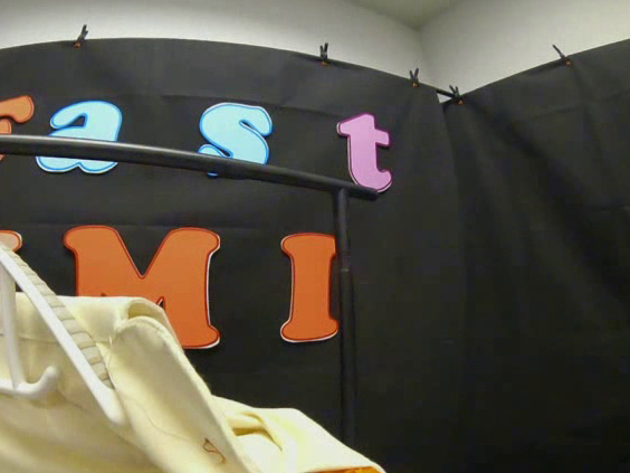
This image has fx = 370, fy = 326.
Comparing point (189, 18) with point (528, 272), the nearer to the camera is point (528, 272).
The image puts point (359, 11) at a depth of 87.0 inches.
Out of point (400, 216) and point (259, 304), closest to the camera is point (259, 304).
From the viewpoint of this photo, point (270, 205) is 38.6 inches away.
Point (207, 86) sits 38.7 inches from the camera.
